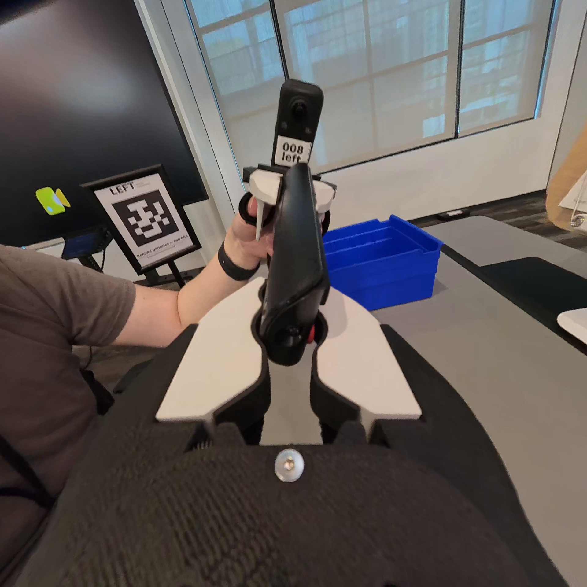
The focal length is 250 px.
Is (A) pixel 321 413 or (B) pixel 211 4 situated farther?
(B) pixel 211 4

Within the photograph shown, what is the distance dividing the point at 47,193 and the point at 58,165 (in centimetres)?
19.2

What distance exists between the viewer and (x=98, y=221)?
4.792ft

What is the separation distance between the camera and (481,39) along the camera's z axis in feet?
7.072

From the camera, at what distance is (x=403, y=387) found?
0.070 metres

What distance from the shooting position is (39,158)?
1.299m

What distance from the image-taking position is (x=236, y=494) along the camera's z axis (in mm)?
46

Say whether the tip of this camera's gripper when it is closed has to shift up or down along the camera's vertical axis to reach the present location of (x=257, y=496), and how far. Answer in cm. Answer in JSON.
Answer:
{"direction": "down", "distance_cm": 4.4}

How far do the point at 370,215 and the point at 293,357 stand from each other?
118.42 inches

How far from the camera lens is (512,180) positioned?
8.552 feet

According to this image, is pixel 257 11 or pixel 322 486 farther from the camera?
pixel 257 11

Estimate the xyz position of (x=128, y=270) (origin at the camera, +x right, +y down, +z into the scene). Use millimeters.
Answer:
(-1870, -258, 2792)

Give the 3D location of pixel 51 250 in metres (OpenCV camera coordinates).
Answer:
(-2.070, -0.368, 2.109)

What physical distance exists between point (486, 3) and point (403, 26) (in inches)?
26.50

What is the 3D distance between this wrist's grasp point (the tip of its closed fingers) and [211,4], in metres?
3.209

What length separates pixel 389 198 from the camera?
2.729 meters

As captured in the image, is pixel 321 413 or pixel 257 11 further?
pixel 257 11

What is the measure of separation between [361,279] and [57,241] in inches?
104.72

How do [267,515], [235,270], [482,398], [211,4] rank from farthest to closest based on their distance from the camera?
1. [211,4]
2. [235,270]
3. [482,398]
4. [267,515]

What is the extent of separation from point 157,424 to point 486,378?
13.54 inches

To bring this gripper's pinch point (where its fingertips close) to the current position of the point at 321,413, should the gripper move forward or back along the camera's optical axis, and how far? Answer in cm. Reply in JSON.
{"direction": "back", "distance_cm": 7.0}

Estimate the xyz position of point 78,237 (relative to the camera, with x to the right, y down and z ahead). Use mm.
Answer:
(-1312, -344, 1504)

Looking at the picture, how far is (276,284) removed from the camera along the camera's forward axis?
89mm

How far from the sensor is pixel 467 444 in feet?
0.187

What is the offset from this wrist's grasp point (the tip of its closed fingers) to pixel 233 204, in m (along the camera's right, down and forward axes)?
(-0.687, -1.008, 2.678)

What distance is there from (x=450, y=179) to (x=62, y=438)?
3.336 m

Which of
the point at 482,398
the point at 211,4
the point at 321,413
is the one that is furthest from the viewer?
the point at 211,4
